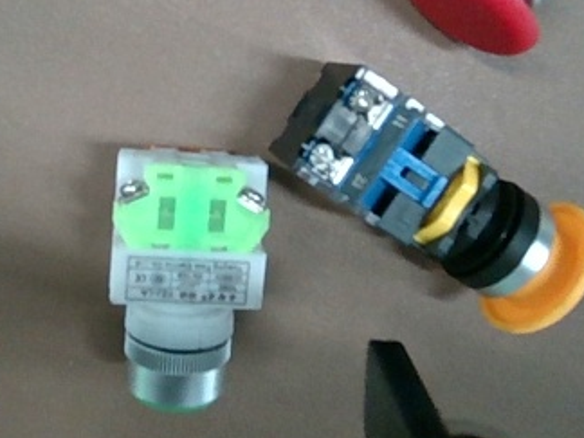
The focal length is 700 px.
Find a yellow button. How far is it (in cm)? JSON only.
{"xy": [447, 215], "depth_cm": 16.1}
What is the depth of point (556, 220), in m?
0.179
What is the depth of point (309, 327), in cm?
19.9
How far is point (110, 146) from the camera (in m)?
0.186
